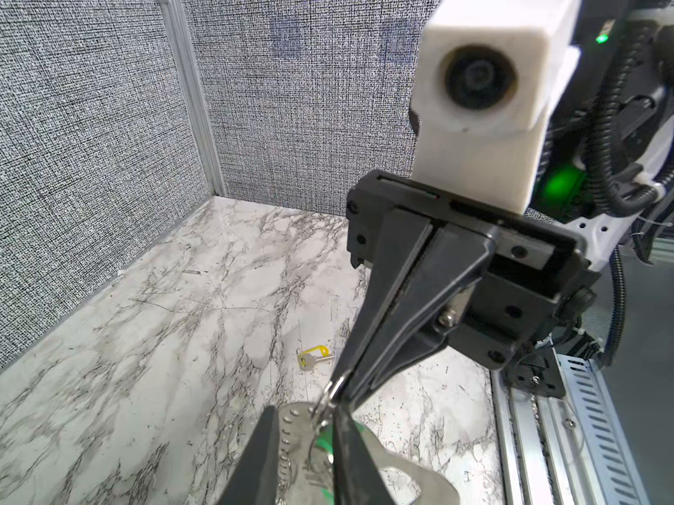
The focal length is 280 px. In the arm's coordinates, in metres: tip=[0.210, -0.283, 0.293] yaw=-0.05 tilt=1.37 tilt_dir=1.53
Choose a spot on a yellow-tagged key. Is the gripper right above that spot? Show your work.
Yellow-tagged key: at (313, 356)
Going straight down, the gripper lands: below the image
Offset right in the image ≈ 0.005 m
Offset up in the image ≈ 0.215 m
Image right, in the arm's axes = (cos(yaw), sin(yaw)) = (cos(-0.05), sin(-0.05)) = (0.999, -0.050)
Image up, in the arm's axes = (-sin(yaw), cos(yaw)) = (0.050, 0.999)
Move = offset right × image right + offset up × image up = 0.005 × (0.999, -0.050) + 0.215 × (0.050, 0.999) = (0.016, 0.215) m
New position = tip + move = (0.210, -0.283) + (0.016, 0.215) = (0.226, -0.068) m
Distance to move = √(0.016² + 0.215²) = 0.216 m
Lined up (within 0.02 m)? 0.216 ≥ 0.02, so no
